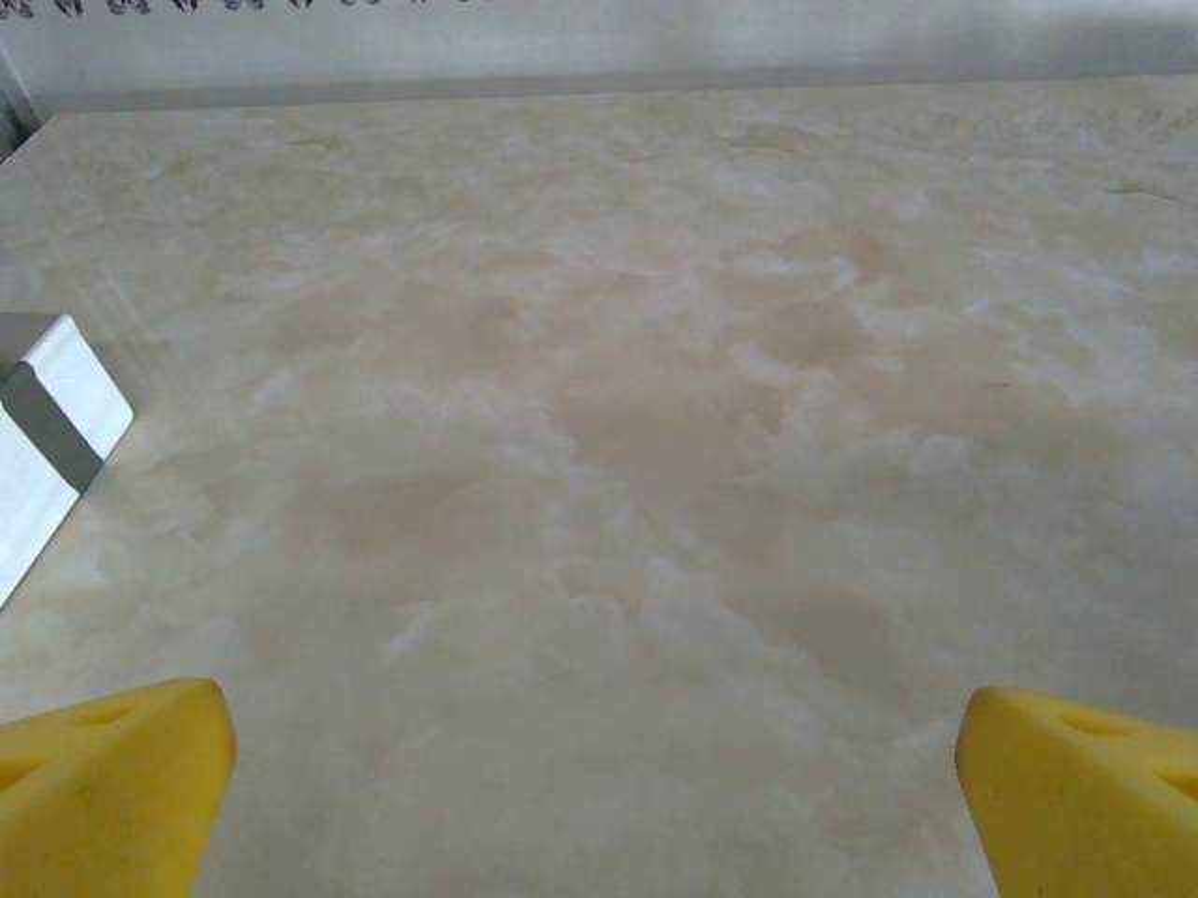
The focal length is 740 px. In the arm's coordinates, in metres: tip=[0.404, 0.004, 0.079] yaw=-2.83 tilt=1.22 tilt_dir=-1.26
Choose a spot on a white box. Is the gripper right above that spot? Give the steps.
White box: pixel (45, 421)
Going straight down, the gripper lands at: (589, 871)
Error right in the picture ≈ -0.144 m
Error up in the picture ≈ 0.097 m
Picture right, in the arm's axes = (cos(yaw), sin(yaw)) = (cos(-2.83), sin(-2.83)) = (-0.952, -0.307)
Picture up, in the arm's axes = (-sin(yaw), cos(yaw)) = (0.307, -0.952)
Move = error right * picture right + error up * picture up = -0.144 * (-0.952, -0.307) + 0.097 * (0.307, -0.952) = (0.167, -0.048) m
New position = tip + move = (0.404, 0.004) + (0.167, -0.048) = (0.571, -0.044) m
Distance to move = sqrt(0.167^2 + (-0.048)^2) = 0.174 m
Lined up (within 0.02 m)? 0.174 >= 0.02, so no
